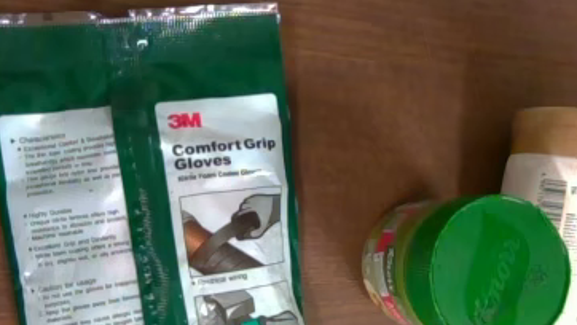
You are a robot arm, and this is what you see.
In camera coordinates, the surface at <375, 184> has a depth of 286 mm.
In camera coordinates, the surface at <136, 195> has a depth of 247 mm.
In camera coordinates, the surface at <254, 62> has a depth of 267 mm.
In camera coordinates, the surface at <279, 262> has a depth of 251 mm.
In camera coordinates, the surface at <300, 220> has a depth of 275 mm.
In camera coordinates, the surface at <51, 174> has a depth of 243 mm.
